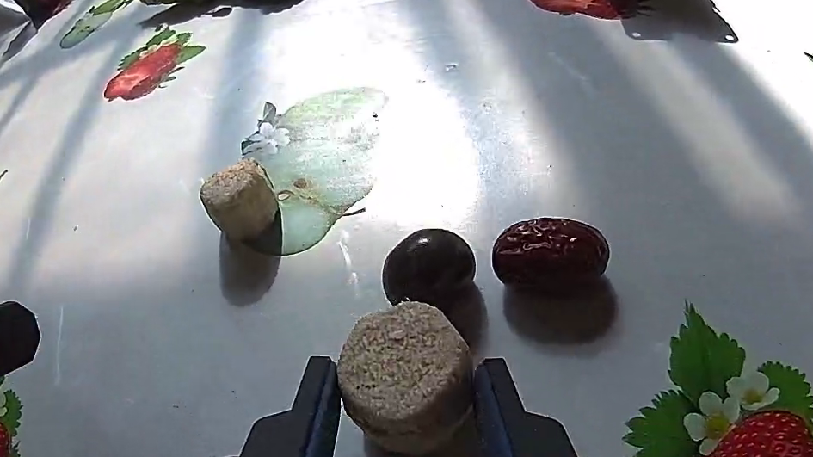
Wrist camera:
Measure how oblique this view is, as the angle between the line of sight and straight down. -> 40 deg
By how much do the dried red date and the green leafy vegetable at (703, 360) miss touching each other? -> 1.1 inches
